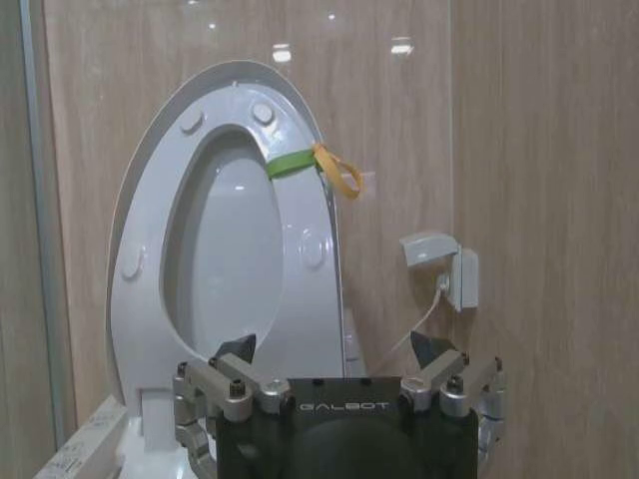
1. Tell me how far into the scene the raised lid at (225, 239) sits, measured from the camera.
Approximately 58.2 cm.
2. what depth is the point at (312, 131) at
Approximately 55.7 cm.
3. For this image, determine the depth of the point at (48, 22).
Approximately 86.5 cm.
4. Please tell me the depth of the point at (424, 90) as seen from the camera.
Approximately 83.0 cm.
5. Quick one: depth of the point at (73, 45)?
Approximately 87.9 cm.
6. Is the point at (306, 153) less than 30 cm away from where the picture was taken? Write 1 for yes and 0 for no.
0
